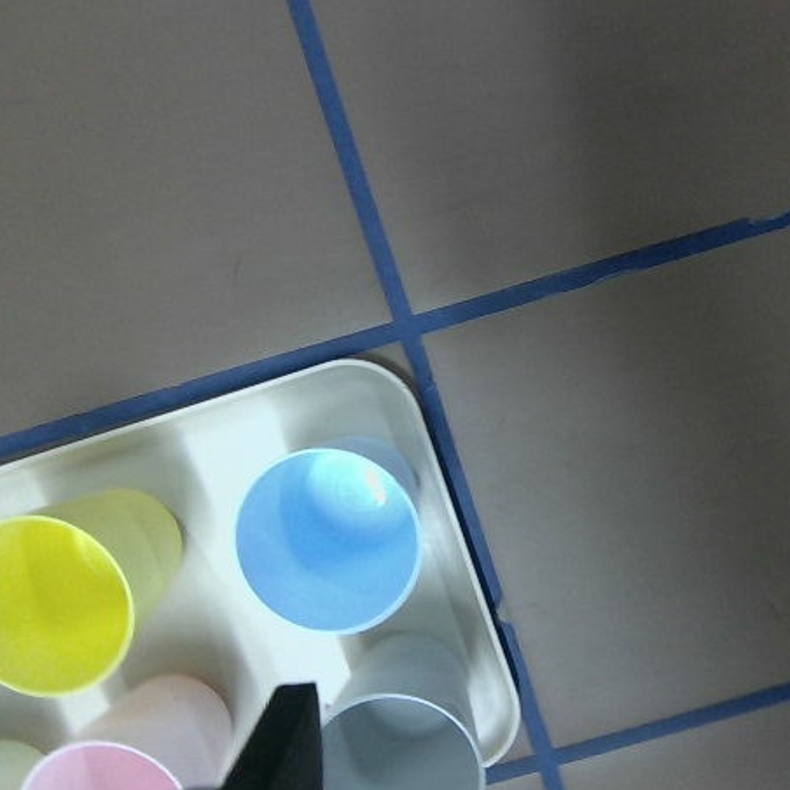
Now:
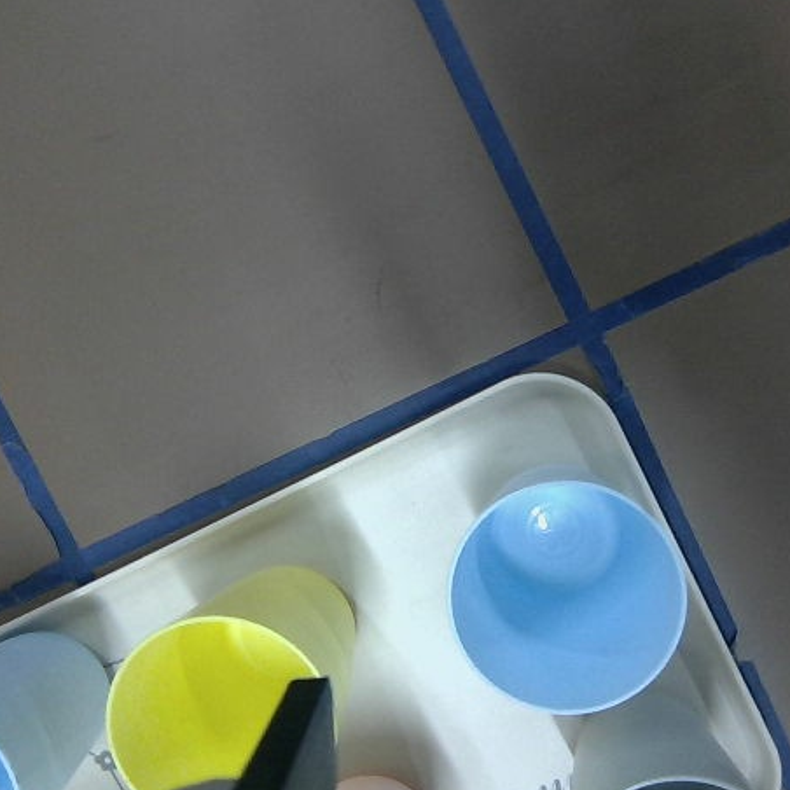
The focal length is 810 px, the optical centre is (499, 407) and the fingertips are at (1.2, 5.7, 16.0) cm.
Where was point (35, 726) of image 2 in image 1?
out of view
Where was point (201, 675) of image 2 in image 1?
[41, 567]
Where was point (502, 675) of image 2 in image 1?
[277, 599]
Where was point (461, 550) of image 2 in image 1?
[250, 491]
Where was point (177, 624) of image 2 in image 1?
[17, 519]
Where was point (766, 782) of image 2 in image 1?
[507, 724]
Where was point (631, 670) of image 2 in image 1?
[373, 607]
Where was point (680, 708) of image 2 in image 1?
[444, 653]
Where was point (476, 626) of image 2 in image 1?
[263, 558]
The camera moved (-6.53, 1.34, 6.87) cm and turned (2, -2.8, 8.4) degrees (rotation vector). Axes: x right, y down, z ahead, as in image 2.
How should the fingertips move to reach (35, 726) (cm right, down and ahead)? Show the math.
Same point in image 1: out of view, so can't triangulate
Depth ≈ 28.4 cm
Right of the camera = (x - centre x) * depth / focal length = (35 - 499) * 28.4 / 810 = -16.3 cm
Down from the camera = (y - centre y) * depth / focal length = (726 - 407) * 28.4 / 810 = 11.2 cm
Offset = (right, down, depth) - fingertips = (-16.3, 11.2, 28.4) - (1.2, 5.7, 16.0) = (-17.5, 5.5, 12.4) cm
Would closing now pinch that exact spot? no
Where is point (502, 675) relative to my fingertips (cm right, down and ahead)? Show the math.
Same point in image 1: (277, 599)
Lens distortion: small
Corrected for the turn = (277, 599) rotated by (-2, 2.8, -8.4) degrees = (349, 654)
Parallax in x = 349 - 502 = -153 px
Pixels from centre = 349 - 499 = -150 px
Depth = (focal length * move right - pixels from centre * move ahead) / parallax = (810 * (-6.53) - (-150) * 6.87) / (-153) = (-5289.3 - (-1030.5)) / (-153) = -4258.8 / (-153) = 27.8 cm
Right of the camera = (x - centre x) * depth / focal length = (502 - 499) * 27.8 / 810 = 0.1 cm
Down from the camera = (y - centre y) * depth / focal length = (675 - 407) * 27.8 / 810 = 9.2 cm
Offset = (right, down, depth) - fingertips = (0.1, 9.2, 27.8) - (1.2, 5.7, 16.0) = (-1.1, 3.5, 11.8) cm
Would closing now pinch that exact spot? no
